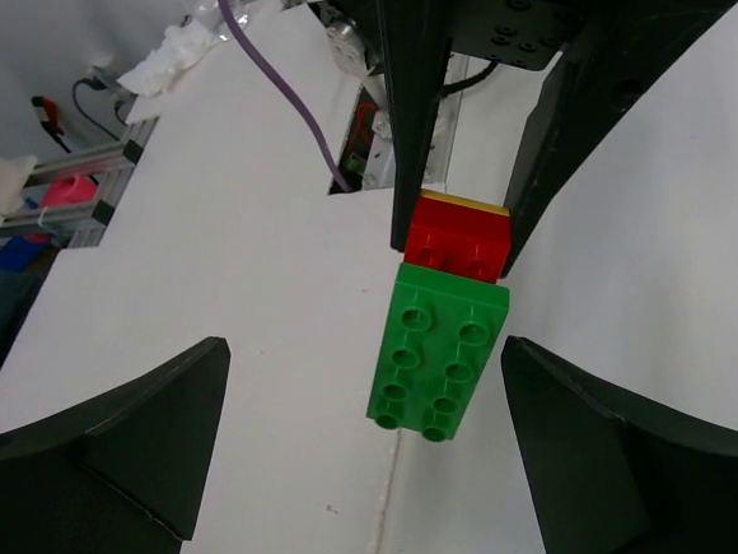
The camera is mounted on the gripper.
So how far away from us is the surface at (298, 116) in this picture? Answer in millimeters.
609
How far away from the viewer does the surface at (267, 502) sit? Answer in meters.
0.40
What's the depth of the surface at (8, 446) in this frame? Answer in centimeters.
7
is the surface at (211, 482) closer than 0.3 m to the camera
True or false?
false
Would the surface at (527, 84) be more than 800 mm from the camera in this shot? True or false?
false
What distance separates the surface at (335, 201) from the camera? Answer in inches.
20
